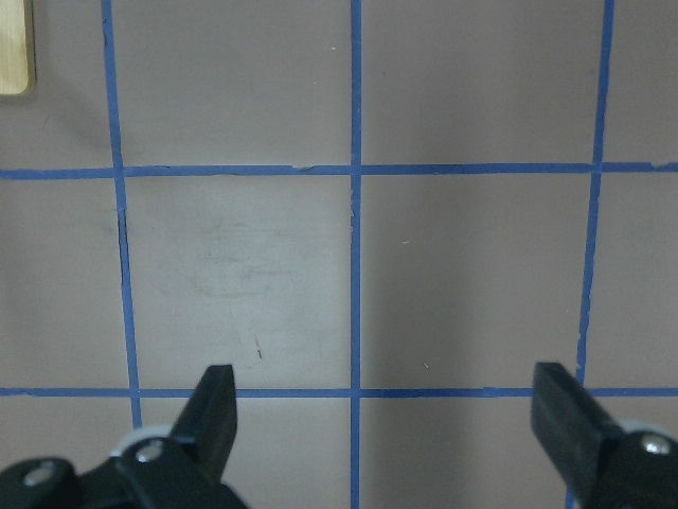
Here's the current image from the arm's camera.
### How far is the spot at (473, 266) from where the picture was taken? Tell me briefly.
508 millimetres from the camera.

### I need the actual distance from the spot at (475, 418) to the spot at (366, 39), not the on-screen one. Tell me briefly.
Around 405 millimetres.

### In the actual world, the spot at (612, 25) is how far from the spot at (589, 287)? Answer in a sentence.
I'd say 255 millimetres.

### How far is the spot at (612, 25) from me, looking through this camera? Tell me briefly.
468 millimetres or so.

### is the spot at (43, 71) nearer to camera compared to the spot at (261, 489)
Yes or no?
yes

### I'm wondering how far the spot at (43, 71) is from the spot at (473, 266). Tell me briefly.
Approximately 466 millimetres.

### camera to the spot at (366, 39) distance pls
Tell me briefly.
Approximately 472 millimetres.

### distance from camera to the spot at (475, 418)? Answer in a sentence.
I'd say 536 millimetres.

